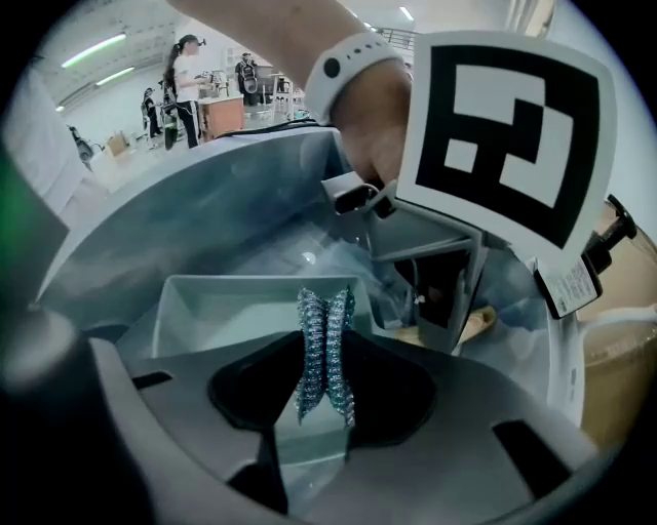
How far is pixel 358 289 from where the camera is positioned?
0.535 feet

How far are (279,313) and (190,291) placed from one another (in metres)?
0.103

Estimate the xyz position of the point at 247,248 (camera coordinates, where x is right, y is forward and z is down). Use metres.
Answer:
(-0.108, 0.193, -0.014)

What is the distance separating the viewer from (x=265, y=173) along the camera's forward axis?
151 mm

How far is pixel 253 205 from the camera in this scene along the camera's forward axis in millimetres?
168

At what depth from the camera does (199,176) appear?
0.098 metres

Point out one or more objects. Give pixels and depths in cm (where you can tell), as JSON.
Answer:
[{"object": "pan", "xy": [221, 297], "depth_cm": 14.8}, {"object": "blue-silver wire scrubber", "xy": [319, 332]}]

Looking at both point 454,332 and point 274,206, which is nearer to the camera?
point 454,332

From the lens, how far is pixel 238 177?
129mm

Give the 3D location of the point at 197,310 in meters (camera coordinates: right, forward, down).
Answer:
(-0.143, 0.134, 0.056)

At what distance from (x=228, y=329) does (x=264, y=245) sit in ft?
0.372

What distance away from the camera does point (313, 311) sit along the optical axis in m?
0.084

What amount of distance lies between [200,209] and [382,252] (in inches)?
6.34

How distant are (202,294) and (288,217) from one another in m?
0.159

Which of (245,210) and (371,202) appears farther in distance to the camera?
(245,210)

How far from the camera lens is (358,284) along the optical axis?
164 millimetres

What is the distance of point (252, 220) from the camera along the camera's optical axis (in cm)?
18.4

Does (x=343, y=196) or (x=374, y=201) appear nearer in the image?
(x=374, y=201)
